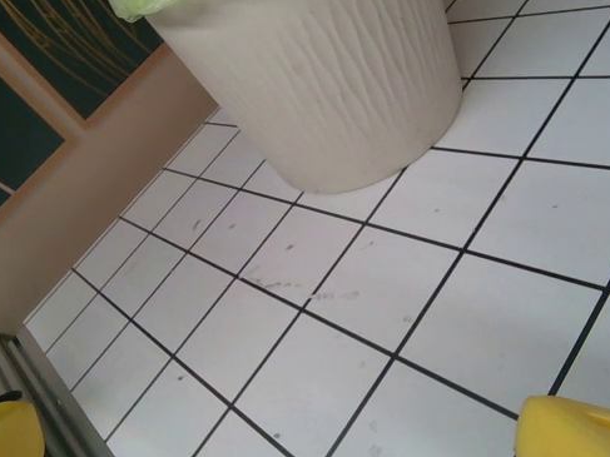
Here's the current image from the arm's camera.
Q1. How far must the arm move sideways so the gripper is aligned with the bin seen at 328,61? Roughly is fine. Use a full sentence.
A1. The lateral shift required before the jaws line up with the bin seen at 328,61 is 5 cm to the right.

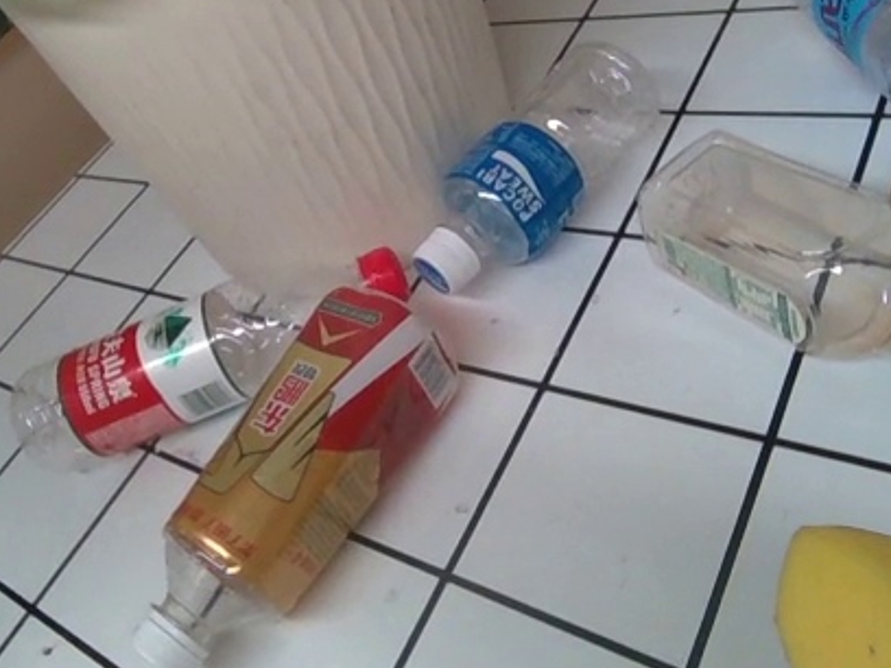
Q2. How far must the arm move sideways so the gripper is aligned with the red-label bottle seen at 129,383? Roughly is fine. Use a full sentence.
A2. The lateral shift required before the jaws line up with the red-label bottle seen at 129,383 is 11 cm to the left.

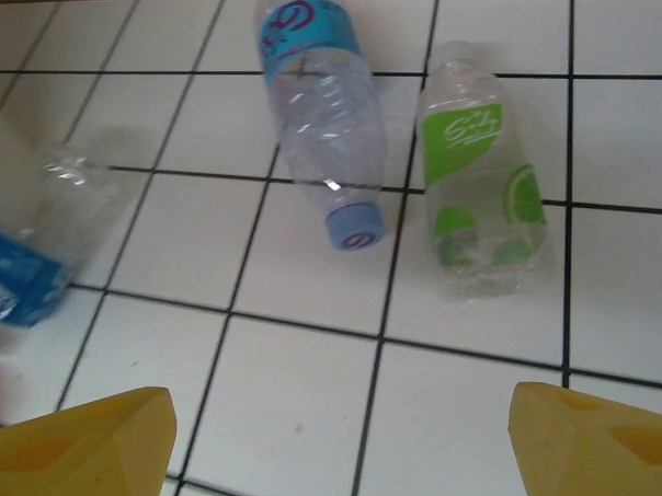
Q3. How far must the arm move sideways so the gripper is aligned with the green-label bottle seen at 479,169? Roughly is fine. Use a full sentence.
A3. The lateral shift required before the jaws line up with the green-label bottle seen at 479,169 is 7 cm to the right.

